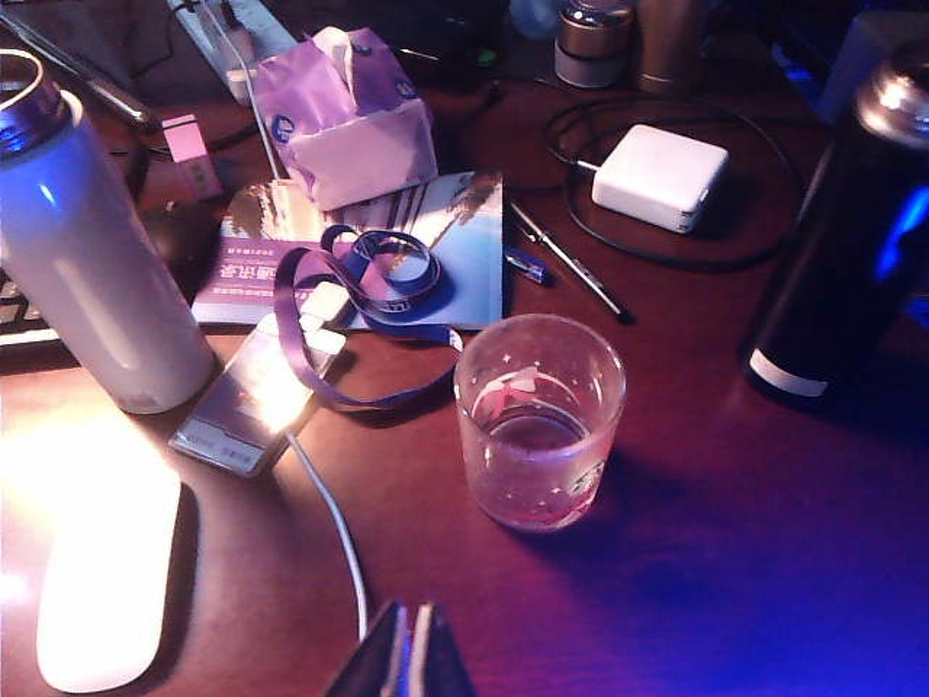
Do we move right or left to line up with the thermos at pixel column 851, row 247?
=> right
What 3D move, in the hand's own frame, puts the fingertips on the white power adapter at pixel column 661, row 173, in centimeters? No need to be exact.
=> 14 to the right, 4 down, 42 forward
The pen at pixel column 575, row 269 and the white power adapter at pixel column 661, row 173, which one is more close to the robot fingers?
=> pen
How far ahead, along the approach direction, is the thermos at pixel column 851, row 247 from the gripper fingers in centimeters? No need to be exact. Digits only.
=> 22
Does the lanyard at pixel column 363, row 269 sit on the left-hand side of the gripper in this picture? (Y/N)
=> Y
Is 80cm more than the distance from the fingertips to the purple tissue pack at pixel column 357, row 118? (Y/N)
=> Y
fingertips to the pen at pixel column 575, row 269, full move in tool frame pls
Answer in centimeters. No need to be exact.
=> 7 to the right, 9 down, 36 forward
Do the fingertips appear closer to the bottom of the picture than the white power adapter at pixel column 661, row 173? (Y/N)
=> Y
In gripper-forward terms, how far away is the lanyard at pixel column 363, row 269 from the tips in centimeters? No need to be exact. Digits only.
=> 36
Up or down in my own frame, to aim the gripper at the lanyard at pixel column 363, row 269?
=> down
